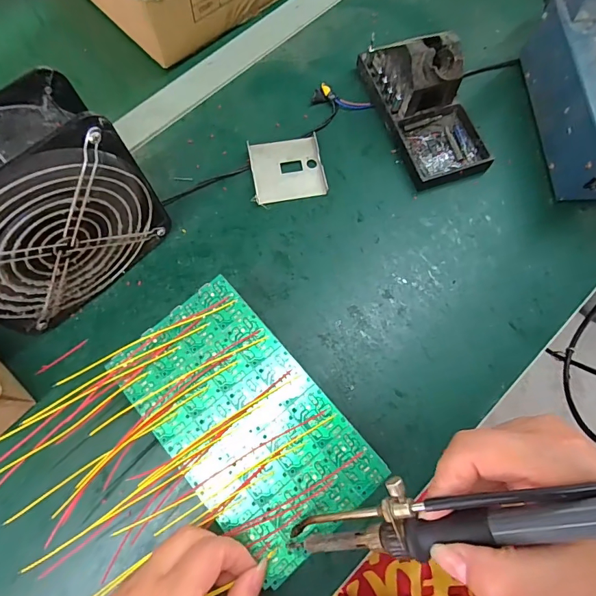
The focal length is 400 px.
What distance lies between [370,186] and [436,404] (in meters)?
0.209

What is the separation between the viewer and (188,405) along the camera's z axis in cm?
27.5

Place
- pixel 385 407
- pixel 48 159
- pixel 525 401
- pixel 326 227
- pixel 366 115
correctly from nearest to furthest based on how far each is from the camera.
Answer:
pixel 48 159 < pixel 385 407 < pixel 326 227 < pixel 366 115 < pixel 525 401

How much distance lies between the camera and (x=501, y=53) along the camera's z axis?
17.93 inches

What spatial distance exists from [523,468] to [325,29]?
484 millimetres

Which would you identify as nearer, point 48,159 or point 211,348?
point 48,159

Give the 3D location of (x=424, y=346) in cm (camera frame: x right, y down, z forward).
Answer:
(10.8, 4.2, 34.4)

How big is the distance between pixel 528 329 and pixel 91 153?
14.16 inches

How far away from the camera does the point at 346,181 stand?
1.291 feet

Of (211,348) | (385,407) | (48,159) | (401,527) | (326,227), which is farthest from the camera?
(326,227)

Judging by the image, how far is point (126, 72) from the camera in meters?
0.449

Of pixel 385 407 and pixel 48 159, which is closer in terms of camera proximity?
pixel 48 159

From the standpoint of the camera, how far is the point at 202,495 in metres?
0.259

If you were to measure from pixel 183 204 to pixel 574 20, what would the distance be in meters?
0.400

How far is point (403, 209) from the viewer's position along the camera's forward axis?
1.262 ft

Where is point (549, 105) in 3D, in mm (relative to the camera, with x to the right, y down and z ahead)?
(244, -187, 392)

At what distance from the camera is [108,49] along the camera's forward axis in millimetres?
460

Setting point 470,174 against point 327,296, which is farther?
point 470,174

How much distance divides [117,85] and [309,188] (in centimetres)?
25.2

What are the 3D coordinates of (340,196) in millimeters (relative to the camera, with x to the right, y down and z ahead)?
(41, -97, 387)

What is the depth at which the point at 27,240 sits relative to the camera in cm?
26.1

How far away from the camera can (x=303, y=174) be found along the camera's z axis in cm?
39.3

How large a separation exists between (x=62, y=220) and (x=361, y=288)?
0.236m
